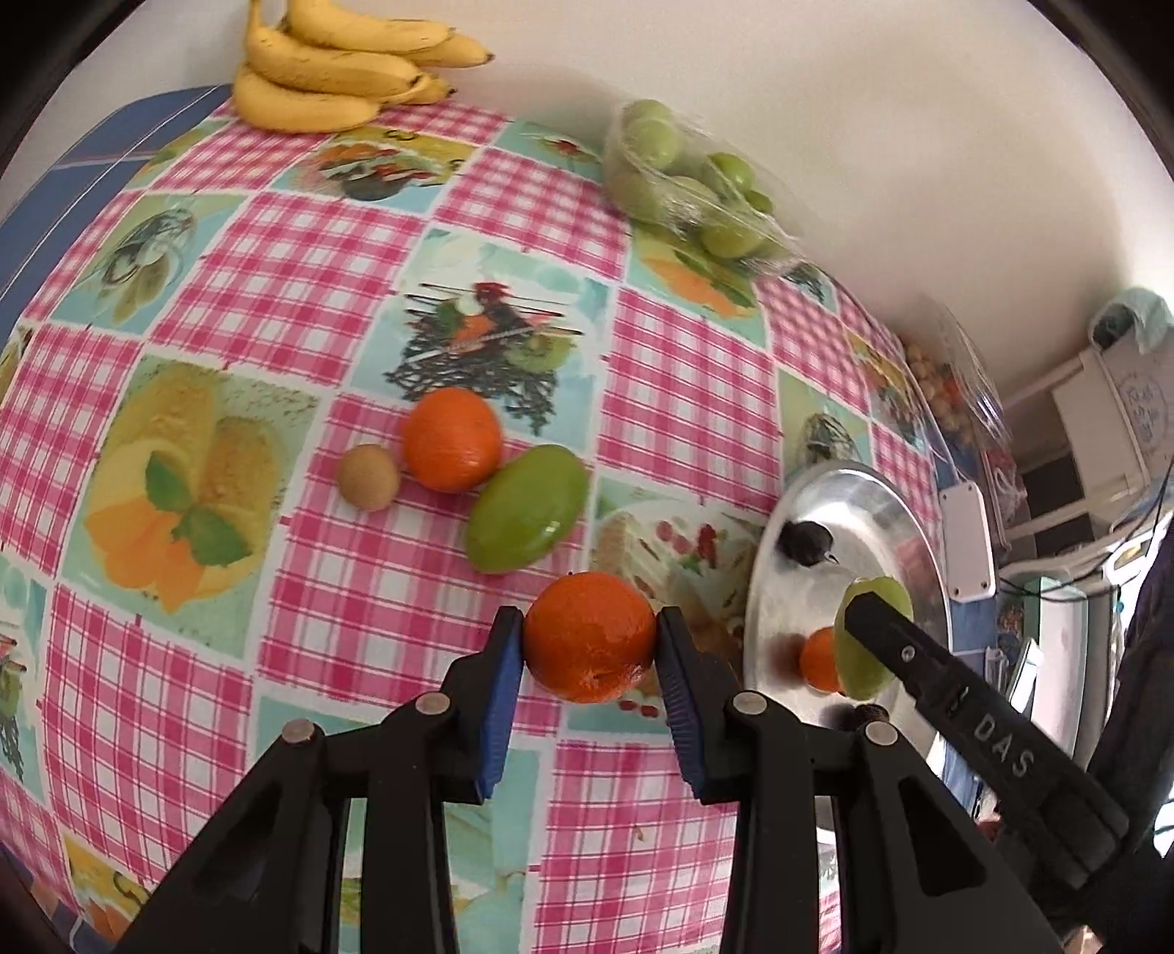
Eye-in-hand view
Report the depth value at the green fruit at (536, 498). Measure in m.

0.160m.

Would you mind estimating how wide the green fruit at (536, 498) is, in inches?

1.3in.

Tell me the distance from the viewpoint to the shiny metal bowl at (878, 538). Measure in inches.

10.9in.

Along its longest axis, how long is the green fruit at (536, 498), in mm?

56mm.

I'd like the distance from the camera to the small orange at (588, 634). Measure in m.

0.104m.

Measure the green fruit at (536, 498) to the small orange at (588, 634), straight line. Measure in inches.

2.7in.

